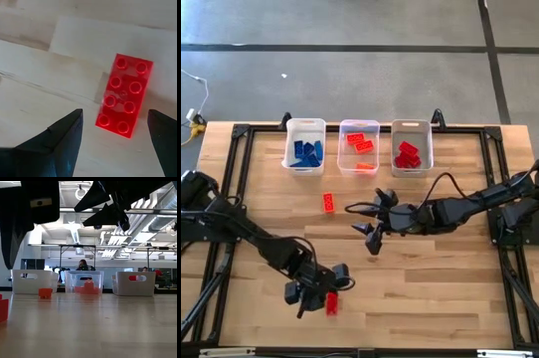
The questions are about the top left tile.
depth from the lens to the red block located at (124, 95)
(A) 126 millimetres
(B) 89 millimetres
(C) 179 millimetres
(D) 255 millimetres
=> A
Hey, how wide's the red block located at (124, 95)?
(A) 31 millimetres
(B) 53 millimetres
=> A
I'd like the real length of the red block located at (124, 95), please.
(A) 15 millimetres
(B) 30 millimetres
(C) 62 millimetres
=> C
